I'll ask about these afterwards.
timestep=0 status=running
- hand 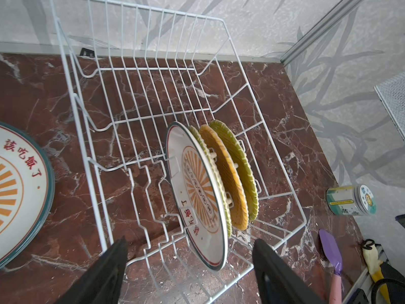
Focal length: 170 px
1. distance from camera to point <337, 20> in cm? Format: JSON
{"result_cm": 61.2}
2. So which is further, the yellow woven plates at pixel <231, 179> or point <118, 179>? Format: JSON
{"result": "point <118, 179>"}
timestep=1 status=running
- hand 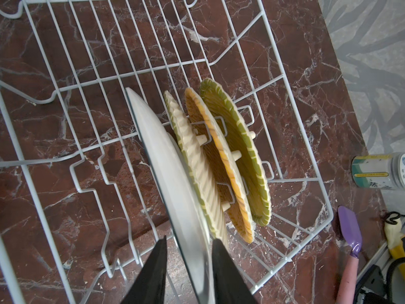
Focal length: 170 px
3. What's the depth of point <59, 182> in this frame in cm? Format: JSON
{"result_cm": 21.2}
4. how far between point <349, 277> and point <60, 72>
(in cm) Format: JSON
{"result_cm": 65.7}
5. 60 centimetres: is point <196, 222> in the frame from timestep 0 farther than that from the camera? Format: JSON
{"result": false}
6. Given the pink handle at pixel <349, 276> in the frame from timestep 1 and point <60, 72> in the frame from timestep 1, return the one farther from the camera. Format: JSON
{"result": "pink handle at pixel <349, 276> in the frame from timestep 1"}
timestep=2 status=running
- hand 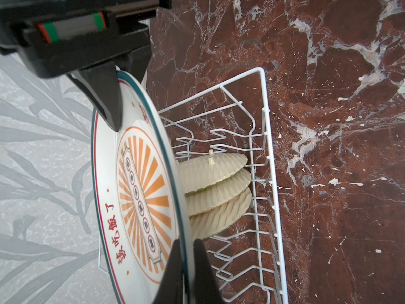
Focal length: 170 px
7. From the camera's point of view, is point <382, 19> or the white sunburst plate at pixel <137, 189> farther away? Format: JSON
{"result": "point <382, 19>"}
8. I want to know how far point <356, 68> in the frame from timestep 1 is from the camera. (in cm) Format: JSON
{"result_cm": 55.7}
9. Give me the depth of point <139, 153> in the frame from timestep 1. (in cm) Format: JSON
{"result_cm": 25.9}
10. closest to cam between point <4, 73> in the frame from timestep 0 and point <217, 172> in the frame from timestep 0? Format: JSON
{"result": "point <217, 172> in the frame from timestep 0"}
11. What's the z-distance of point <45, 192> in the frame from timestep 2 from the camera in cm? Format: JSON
{"result_cm": 39.1}
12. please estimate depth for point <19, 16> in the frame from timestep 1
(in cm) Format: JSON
{"result_cm": 21.0}
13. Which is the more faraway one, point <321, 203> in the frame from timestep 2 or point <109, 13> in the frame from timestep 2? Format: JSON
{"result": "point <321, 203> in the frame from timestep 2"}
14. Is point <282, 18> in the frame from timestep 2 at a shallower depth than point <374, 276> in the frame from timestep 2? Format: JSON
{"result": false}
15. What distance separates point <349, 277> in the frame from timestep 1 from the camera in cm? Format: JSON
{"result_cm": 40.0}
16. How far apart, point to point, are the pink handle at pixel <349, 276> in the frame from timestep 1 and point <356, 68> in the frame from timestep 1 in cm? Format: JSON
{"result_cm": 53.8}
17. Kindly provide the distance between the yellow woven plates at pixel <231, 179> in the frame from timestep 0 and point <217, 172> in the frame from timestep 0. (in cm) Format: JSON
{"result_cm": 5.5}
